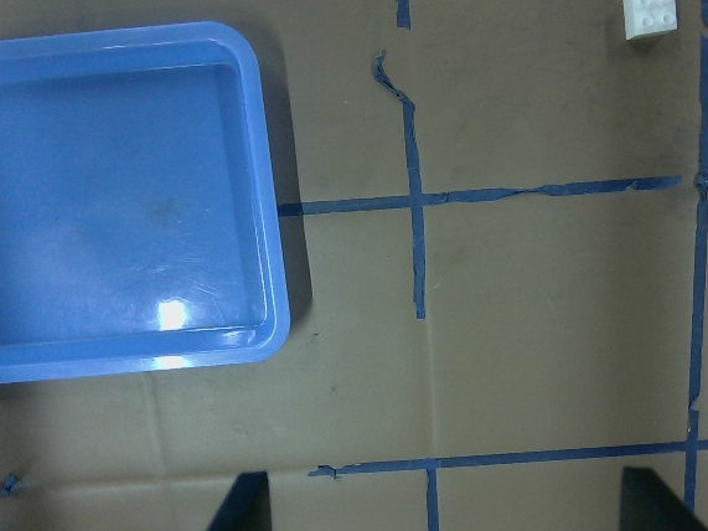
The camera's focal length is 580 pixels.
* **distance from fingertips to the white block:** 40.4 centimeters
